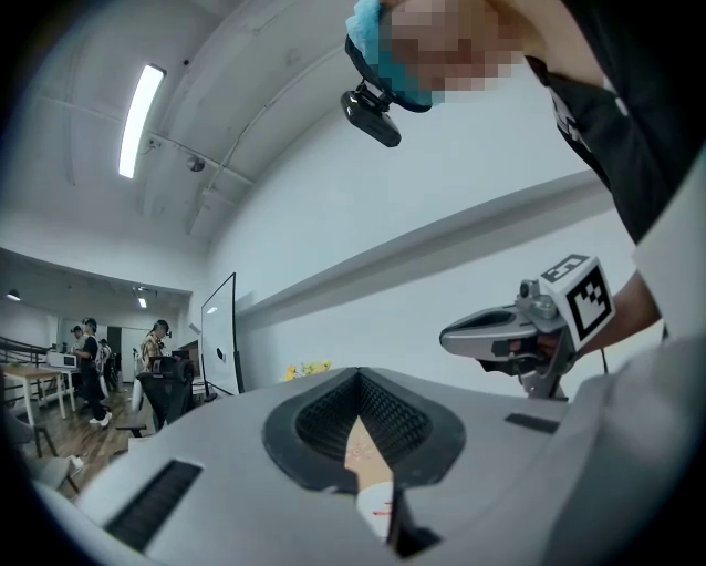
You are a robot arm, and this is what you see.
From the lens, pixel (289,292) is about one hundred five centimetres away.
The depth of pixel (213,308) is one hundred thirty-two centimetres.
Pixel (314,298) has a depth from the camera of one hundred four centimetres.
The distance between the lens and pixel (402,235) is sixty-four centimetres.
